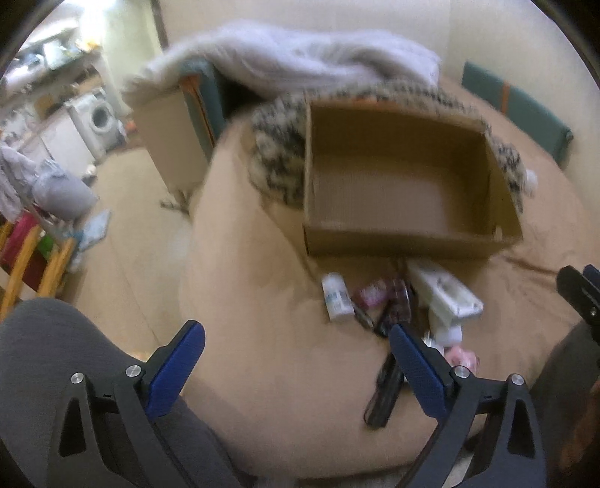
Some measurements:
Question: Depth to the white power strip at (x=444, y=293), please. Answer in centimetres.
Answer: 17.7 centimetres.

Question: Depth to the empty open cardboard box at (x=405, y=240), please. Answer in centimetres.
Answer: 20.2 centimetres.

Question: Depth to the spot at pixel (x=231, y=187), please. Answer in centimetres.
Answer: 35.7 centimetres.

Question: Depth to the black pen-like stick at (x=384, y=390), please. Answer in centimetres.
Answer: 17.1 centimetres.

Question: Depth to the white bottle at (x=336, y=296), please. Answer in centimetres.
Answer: 22.3 centimetres.

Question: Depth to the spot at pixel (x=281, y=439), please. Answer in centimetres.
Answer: 16.3 centimetres.

